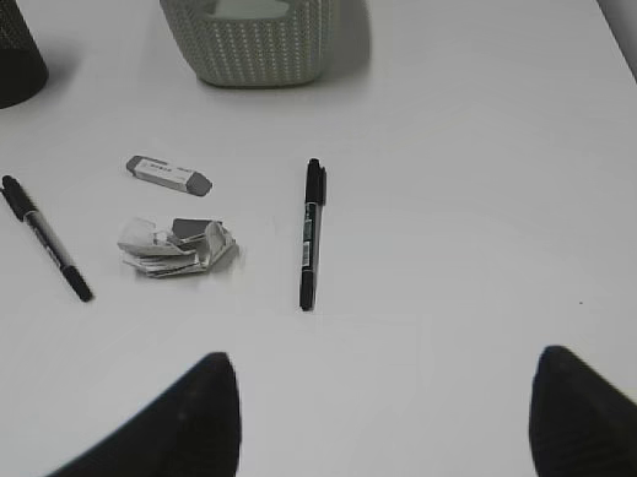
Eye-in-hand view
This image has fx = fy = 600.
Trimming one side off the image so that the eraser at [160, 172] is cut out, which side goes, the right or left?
left
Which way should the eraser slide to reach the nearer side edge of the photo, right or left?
left
